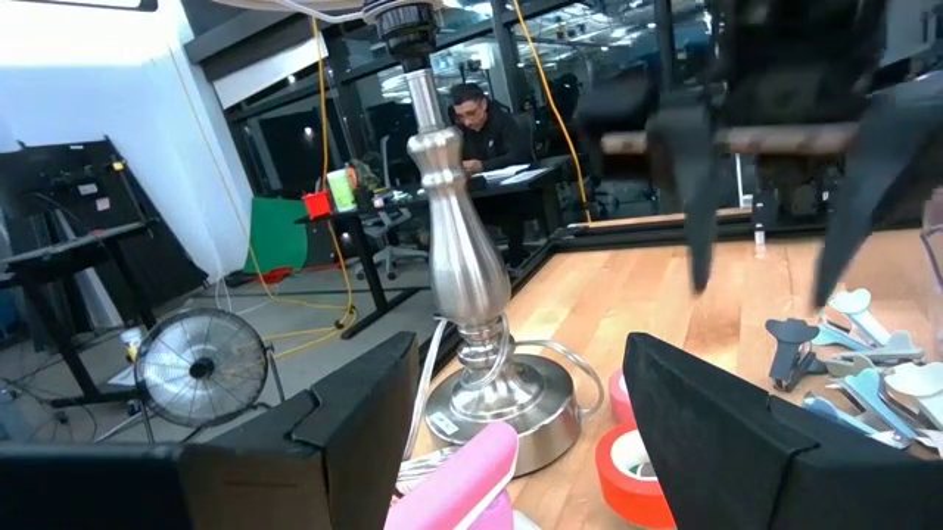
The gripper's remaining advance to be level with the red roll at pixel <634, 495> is 11 cm.
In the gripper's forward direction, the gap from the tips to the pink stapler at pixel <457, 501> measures 9 cm.
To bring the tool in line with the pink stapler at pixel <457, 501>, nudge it left.
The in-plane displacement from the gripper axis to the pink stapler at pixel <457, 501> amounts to 2 cm left and 14 cm down.
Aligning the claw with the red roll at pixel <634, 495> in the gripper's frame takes 8 cm right and 15 cm down.
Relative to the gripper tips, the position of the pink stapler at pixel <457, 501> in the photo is lower.
